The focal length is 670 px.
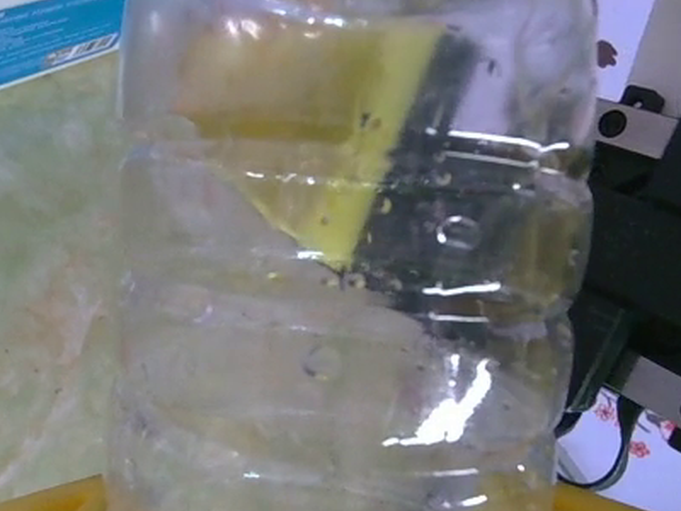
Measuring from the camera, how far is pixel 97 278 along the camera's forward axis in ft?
1.58

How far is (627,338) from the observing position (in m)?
0.14

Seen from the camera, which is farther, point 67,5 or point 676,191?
point 67,5

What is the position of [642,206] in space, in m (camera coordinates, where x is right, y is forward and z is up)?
(0.059, 0.134, 0.009)

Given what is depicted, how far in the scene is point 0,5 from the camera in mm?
374

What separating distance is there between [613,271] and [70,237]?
16.80 inches

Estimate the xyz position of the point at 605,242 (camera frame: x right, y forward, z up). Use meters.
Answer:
(0.053, 0.139, 0.003)

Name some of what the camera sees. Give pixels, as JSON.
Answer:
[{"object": "clear plastic bottle", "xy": [348, 322]}]

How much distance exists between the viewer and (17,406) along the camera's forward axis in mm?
406

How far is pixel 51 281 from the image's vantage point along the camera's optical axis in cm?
45.6

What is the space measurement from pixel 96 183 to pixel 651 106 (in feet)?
1.48

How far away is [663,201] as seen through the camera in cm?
13.0

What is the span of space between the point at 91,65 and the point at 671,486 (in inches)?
27.68

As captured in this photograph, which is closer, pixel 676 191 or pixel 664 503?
pixel 676 191

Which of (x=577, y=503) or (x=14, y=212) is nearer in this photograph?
(x=577, y=503)

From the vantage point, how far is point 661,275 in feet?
0.43

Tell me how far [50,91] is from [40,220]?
0.12m

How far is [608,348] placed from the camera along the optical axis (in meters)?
0.14
